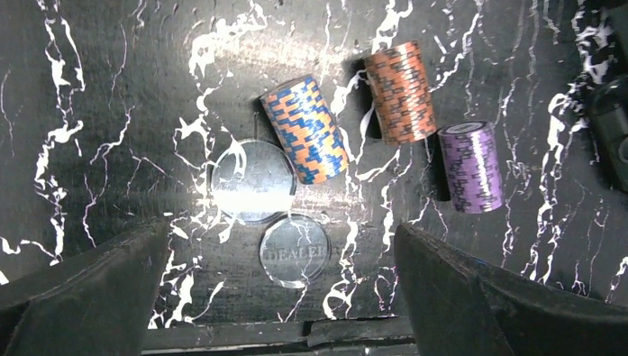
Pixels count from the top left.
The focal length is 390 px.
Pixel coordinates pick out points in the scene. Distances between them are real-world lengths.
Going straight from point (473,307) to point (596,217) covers 41.8 centimetres.
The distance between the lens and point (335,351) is 35.1 centimetres.
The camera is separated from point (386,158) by 32.5 centimetres.
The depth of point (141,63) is 25.0 centimetres.
